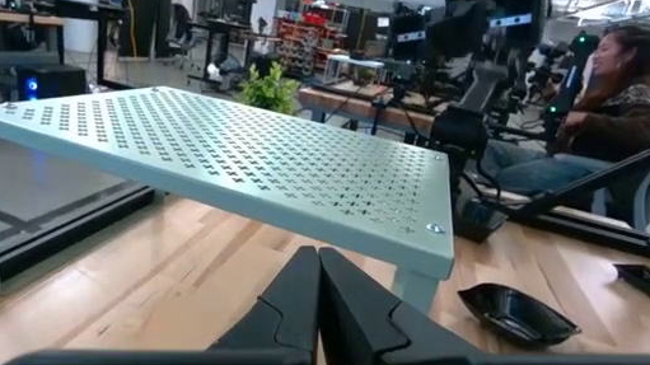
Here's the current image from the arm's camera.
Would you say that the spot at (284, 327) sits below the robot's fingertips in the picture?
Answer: Yes.
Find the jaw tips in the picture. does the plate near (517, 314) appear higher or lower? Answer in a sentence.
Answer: The plate near (517, 314) is lower in the picture.
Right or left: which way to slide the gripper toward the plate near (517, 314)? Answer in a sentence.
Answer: With the gripper as reference, the plate near (517, 314) sits to the right.
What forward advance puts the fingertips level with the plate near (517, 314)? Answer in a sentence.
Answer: In the pointing direction, the distance still to close between the jaws and the plate near (517, 314) is 249 millimeters.
